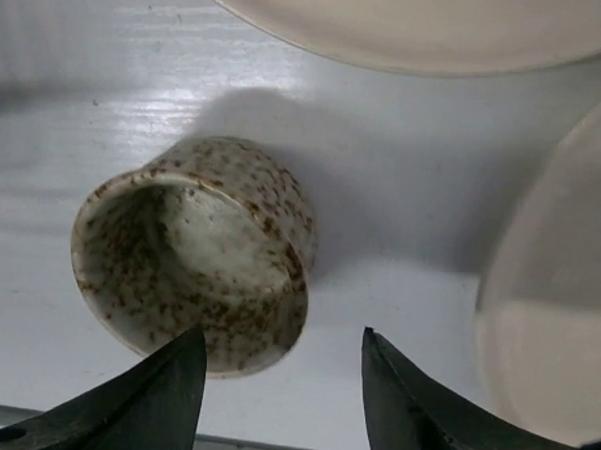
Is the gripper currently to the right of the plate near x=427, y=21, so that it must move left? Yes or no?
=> No
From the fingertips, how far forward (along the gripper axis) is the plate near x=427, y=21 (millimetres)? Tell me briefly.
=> Estimated 56 mm.
